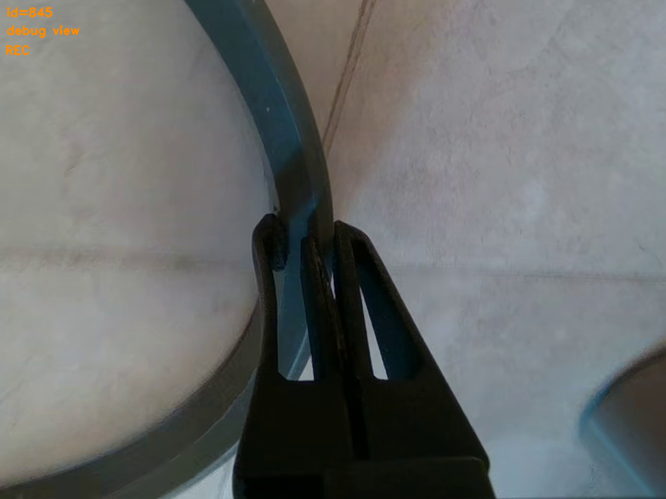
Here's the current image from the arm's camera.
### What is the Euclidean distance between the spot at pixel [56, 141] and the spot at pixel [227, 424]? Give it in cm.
11.7 centimetres

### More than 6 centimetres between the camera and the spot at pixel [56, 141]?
Yes

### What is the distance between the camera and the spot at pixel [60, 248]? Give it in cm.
12.0 centimetres

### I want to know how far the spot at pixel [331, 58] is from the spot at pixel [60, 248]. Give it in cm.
8.8 centimetres

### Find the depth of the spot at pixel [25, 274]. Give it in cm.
12.1 centimetres

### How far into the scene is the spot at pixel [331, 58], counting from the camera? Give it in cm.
11.6 centimetres

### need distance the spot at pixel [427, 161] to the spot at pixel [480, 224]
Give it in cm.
3.6 centimetres

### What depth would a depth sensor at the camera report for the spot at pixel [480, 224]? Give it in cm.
16.3 centimetres

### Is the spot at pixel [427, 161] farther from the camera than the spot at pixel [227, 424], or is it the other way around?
The spot at pixel [227, 424]

